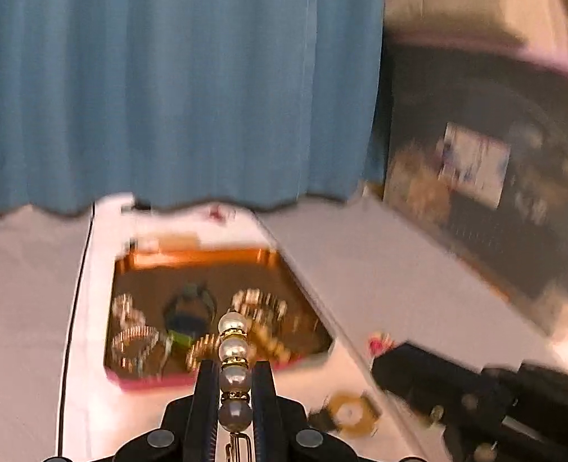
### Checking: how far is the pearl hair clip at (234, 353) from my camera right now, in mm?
118 millimeters

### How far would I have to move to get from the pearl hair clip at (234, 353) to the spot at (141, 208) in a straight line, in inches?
25.1 inches

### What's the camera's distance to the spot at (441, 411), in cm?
10.6 centimeters

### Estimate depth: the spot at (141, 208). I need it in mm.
682 millimeters

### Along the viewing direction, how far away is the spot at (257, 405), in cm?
8.8 centimeters

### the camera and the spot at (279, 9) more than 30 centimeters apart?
Yes

